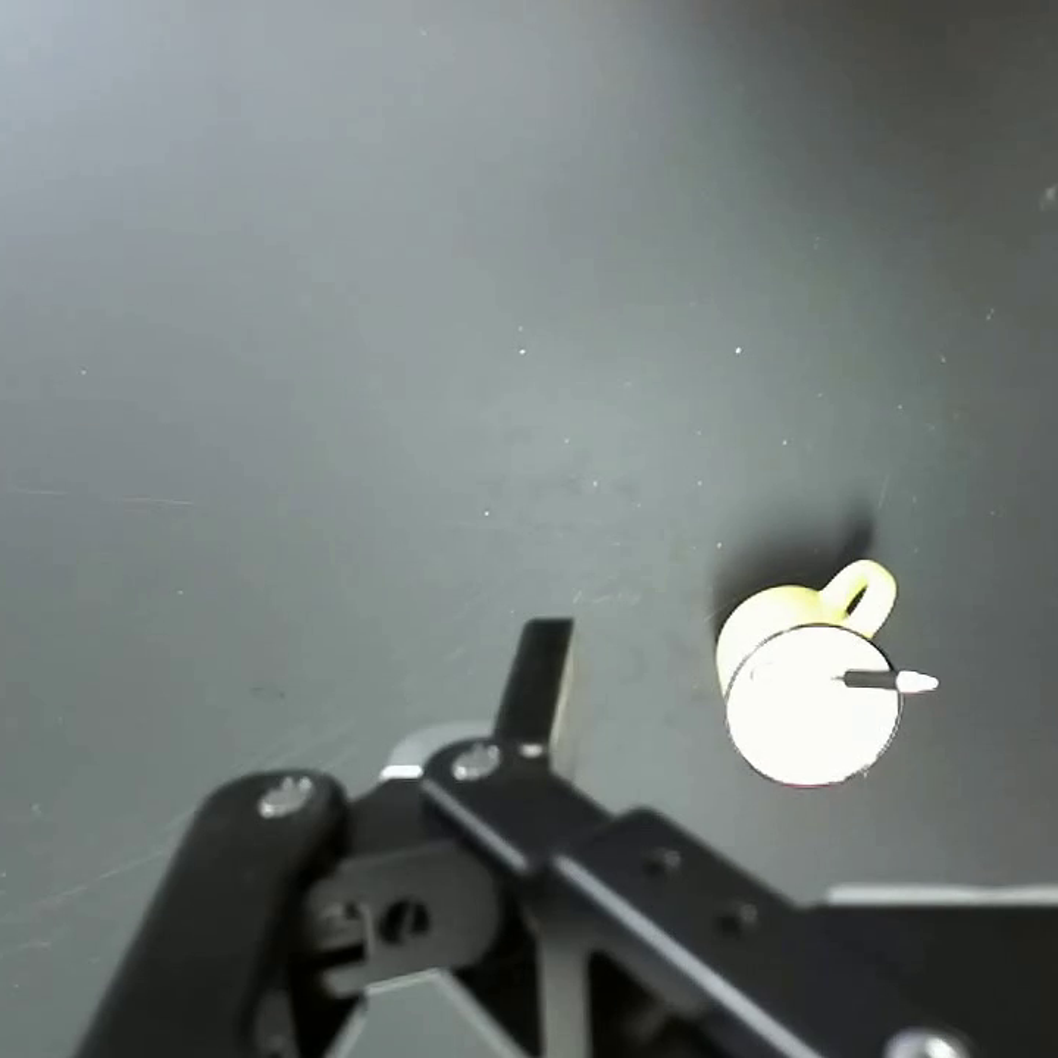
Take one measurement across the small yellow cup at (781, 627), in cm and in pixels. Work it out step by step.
Physical size: about 11.1 cm
Opposite edges: (716, 653), (895, 584)
Apparent size = sqrt((895 - 716)^2 + (653 - 584)^2) = 192 px
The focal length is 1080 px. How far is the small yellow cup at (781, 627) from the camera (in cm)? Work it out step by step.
Distance = focal length * physical size / apparent size = 1080 * 11.1 / 192 = 62.4 cm
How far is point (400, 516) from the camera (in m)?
0.619
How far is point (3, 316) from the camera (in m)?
0.575
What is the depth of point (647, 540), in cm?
63.2
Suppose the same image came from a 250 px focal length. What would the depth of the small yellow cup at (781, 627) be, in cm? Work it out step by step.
Distance = focal length * physical size / apparent size = 250 * 11.1 / 192 = 14.5 cm
